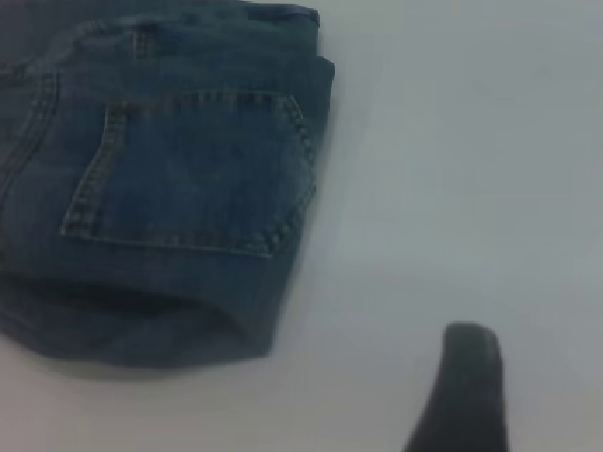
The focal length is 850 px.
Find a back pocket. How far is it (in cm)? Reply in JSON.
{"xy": [204, 170], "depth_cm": 50.4}
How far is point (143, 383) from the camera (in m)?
0.47
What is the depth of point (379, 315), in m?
0.49
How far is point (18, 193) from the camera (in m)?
0.47
